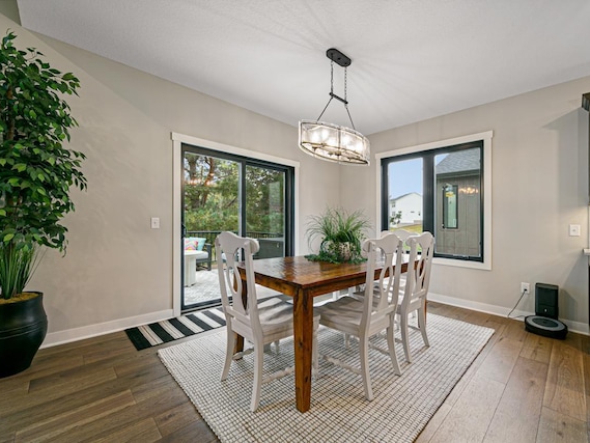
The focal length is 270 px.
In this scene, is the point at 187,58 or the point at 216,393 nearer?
the point at 216,393

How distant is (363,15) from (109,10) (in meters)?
1.97

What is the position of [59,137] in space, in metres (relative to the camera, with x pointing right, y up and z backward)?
(-1.72, 0.62, -2.03)

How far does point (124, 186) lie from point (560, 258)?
477 centimetres

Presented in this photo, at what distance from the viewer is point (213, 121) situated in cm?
349

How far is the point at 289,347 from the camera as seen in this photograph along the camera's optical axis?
247cm

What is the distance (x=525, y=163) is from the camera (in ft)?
10.3

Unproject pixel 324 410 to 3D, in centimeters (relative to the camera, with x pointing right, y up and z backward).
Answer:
(18, -116, -164)

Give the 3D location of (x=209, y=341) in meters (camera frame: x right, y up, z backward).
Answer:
(-0.80, -1.14, -2.58)

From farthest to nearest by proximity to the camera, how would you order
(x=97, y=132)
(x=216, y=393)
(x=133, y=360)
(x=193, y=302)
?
(x=193, y=302), (x=97, y=132), (x=133, y=360), (x=216, y=393)

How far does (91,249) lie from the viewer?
8.72 feet

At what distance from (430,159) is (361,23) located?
2.50 m

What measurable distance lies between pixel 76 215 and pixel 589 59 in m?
5.10

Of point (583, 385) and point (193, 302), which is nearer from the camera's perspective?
point (583, 385)

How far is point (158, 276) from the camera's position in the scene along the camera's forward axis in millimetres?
3073

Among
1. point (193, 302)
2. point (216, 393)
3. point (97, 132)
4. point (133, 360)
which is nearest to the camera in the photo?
point (216, 393)

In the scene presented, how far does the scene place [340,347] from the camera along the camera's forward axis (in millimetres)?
2442

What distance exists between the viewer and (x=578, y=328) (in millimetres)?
2768

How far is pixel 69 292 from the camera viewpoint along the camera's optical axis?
2.57 meters

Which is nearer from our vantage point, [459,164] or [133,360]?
[133,360]

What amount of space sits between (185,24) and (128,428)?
9.42 feet

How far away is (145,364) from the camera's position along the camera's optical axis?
2.19 metres

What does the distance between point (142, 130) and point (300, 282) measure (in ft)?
8.29
